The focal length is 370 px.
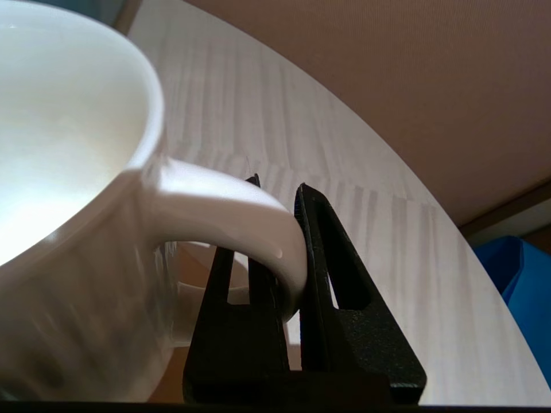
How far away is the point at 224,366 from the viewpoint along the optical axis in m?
0.068

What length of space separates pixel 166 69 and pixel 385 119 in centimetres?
23.2

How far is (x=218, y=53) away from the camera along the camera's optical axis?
238 mm

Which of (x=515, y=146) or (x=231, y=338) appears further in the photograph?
(x=515, y=146)

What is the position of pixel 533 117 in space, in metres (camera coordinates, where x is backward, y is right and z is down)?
(-0.349, 0.234, -0.081)

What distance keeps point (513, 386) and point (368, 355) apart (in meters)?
0.164

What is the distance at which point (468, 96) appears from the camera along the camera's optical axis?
336 mm

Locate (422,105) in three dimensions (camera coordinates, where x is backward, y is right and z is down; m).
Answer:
(-0.352, 0.136, -0.094)

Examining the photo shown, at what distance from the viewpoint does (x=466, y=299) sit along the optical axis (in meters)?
0.205

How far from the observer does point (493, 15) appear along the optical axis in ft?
0.889

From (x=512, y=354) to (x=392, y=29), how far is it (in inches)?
9.17

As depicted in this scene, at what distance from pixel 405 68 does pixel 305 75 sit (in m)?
0.107

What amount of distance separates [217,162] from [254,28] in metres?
0.157

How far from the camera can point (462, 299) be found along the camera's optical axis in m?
0.204

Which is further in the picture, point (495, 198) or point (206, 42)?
point (495, 198)

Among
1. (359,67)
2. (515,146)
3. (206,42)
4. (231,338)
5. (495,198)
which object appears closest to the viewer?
(231,338)

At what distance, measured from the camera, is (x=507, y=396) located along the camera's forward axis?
183 mm

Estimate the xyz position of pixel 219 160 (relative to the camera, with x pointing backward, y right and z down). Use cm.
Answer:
(-20.0, -3.1, -2.5)

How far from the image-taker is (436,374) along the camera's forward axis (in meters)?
0.175

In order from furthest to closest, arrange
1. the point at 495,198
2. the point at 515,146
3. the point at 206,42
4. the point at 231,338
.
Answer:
the point at 495,198 > the point at 515,146 > the point at 206,42 > the point at 231,338

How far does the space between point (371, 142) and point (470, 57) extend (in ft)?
0.428

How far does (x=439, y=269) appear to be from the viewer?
0.210 metres

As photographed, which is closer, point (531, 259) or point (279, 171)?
point (279, 171)
